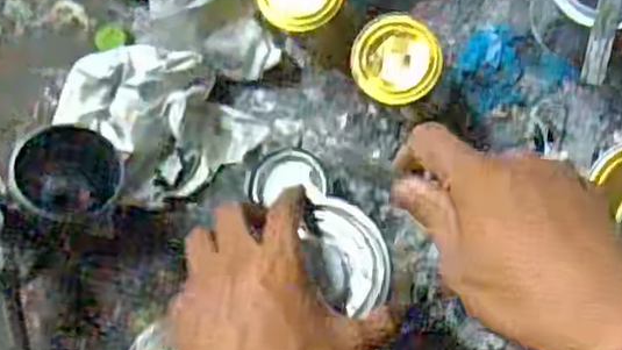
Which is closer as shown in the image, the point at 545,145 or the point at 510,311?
the point at 510,311

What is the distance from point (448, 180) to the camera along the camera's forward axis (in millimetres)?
371

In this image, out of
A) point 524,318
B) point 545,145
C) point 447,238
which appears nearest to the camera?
point 524,318

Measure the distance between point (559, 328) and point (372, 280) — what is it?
0.227 metres

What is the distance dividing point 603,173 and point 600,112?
0.164 meters

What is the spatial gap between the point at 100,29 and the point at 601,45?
1.598ft

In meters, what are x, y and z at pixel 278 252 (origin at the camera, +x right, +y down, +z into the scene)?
(-0.018, 0.047, 0.476)

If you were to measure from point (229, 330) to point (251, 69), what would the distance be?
36.2 cm

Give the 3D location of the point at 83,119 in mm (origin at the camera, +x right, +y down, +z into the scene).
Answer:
(-197, -49, 761)

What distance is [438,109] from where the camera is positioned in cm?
74.4

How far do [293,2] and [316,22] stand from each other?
24 mm

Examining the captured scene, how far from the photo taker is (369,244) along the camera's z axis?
55.5cm

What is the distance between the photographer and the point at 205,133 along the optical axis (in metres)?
0.787

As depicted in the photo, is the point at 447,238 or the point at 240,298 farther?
the point at 240,298

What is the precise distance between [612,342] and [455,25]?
0.497m

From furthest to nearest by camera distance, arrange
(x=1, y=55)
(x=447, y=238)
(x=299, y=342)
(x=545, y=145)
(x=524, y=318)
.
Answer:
1. (x=1, y=55)
2. (x=545, y=145)
3. (x=299, y=342)
4. (x=447, y=238)
5. (x=524, y=318)

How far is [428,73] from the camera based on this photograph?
0.628 metres

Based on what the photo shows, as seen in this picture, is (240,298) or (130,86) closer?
(240,298)

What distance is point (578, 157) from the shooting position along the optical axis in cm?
72.2

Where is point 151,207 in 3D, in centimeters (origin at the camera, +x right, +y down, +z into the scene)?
(-14.7, 3.2, 79.3)

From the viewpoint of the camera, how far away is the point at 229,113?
0.778 meters

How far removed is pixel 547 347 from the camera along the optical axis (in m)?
0.323

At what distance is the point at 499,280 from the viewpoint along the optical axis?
0.345m
